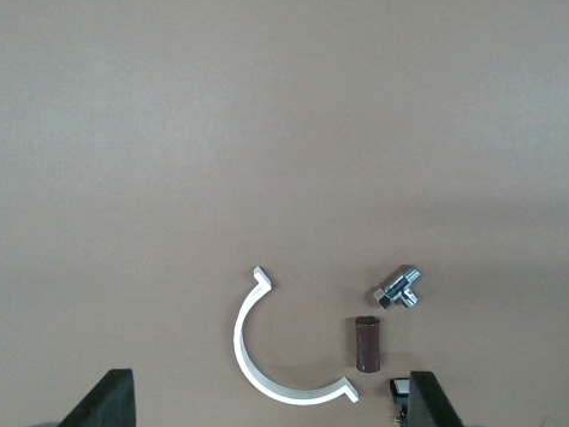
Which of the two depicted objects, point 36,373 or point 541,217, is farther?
point 36,373

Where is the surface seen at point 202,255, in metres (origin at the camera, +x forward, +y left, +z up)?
(0.559, 0.097, -0.050)

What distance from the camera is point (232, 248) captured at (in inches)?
21.91

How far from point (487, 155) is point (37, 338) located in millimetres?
585

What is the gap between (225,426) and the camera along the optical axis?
584 millimetres

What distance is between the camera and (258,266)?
558 mm

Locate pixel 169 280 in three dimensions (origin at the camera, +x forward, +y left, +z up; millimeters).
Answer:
(564, 139, -81)

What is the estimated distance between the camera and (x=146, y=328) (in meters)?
0.572

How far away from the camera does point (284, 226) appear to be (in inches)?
21.70

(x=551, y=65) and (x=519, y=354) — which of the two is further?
(x=519, y=354)

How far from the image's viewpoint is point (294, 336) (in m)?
0.567

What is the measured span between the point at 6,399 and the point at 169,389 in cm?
20.6

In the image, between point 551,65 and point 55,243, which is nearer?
point 551,65

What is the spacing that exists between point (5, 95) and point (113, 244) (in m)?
0.209

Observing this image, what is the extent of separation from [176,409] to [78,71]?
1.383ft

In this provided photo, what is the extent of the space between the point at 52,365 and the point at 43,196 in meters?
0.210

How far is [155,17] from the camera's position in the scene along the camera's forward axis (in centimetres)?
52.9

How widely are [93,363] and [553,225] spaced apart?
23.01 inches

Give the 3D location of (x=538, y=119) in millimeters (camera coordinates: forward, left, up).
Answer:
(526, -293, 108)

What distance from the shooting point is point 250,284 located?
0.561m

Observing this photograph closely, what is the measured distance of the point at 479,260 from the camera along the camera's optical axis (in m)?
0.548
